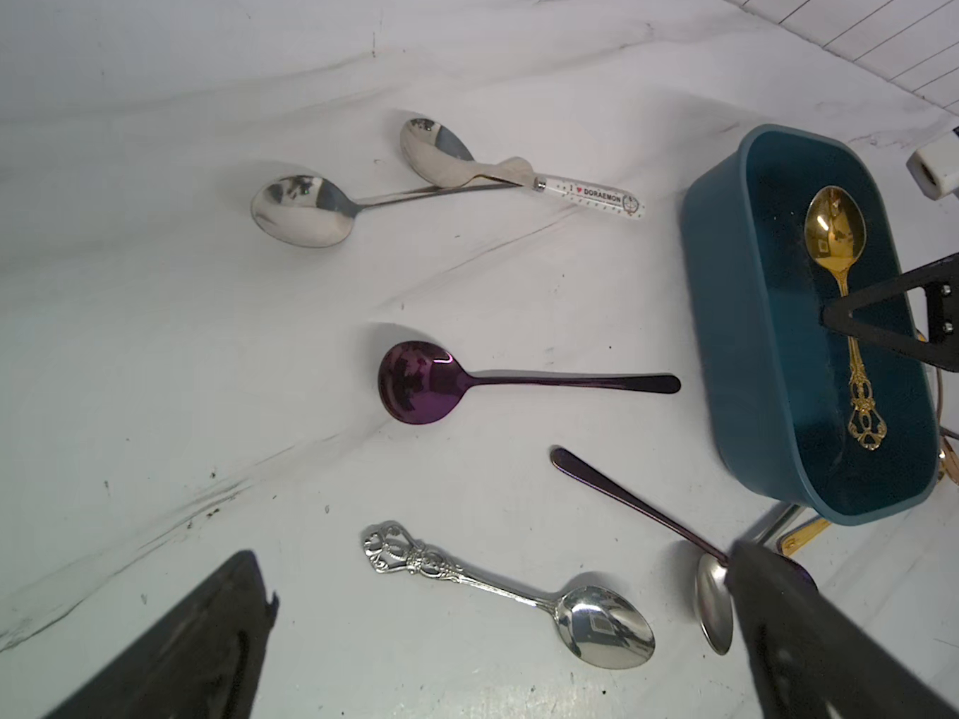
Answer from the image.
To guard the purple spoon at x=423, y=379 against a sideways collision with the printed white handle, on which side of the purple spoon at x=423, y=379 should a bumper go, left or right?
right
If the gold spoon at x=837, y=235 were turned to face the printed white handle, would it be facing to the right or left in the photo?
left
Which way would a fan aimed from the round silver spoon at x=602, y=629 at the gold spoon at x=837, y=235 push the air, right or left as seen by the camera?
right
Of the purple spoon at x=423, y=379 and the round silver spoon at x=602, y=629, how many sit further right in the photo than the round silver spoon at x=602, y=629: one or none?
none
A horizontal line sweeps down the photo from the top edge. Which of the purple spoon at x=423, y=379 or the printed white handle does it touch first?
the printed white handle
